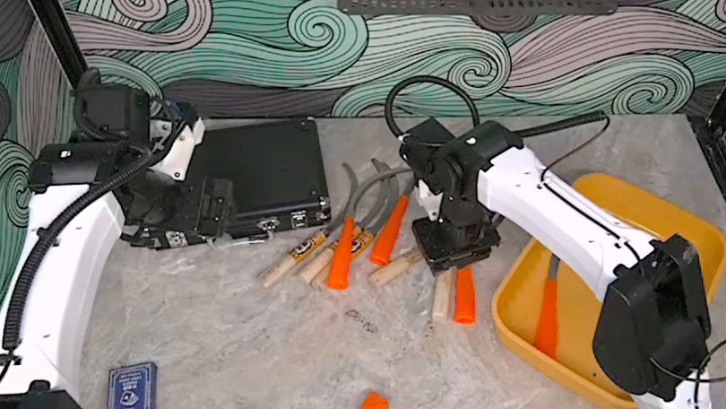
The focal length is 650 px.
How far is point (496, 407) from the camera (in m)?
0.890
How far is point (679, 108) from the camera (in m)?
1.270
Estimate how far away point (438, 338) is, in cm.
95.4
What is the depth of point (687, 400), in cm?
59.3
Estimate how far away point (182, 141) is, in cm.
75.5
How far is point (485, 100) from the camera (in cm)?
124.9
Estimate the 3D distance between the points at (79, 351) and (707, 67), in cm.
113.1
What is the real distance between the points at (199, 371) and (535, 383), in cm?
47.3
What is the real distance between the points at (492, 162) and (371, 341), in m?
0.402
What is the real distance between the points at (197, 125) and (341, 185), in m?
0.401
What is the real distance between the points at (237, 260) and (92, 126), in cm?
46.0
